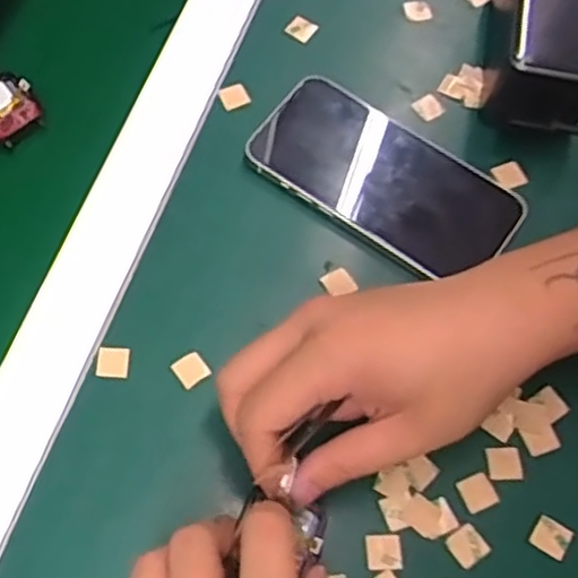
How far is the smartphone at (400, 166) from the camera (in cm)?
41.9
